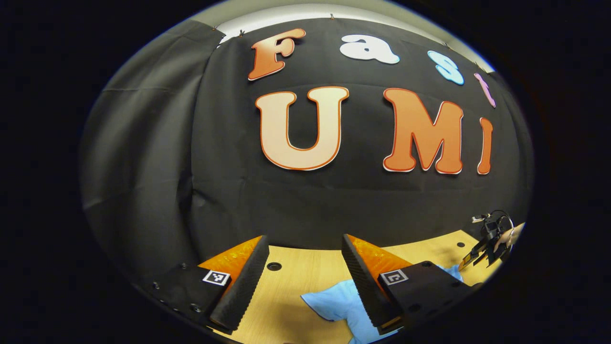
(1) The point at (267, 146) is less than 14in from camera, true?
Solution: No.
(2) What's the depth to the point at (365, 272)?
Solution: 78mm.
